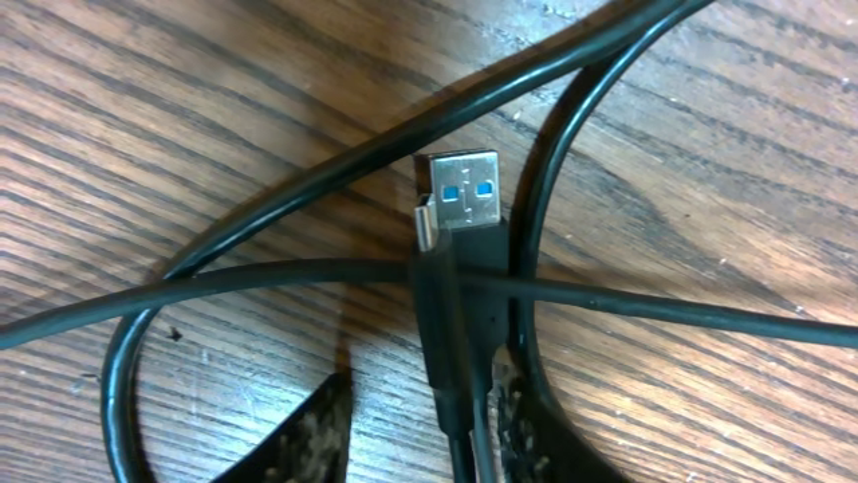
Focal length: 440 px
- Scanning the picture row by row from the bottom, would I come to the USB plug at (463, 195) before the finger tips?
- no
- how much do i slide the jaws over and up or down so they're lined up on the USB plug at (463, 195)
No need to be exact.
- 1 cm to the right, 5 cm up
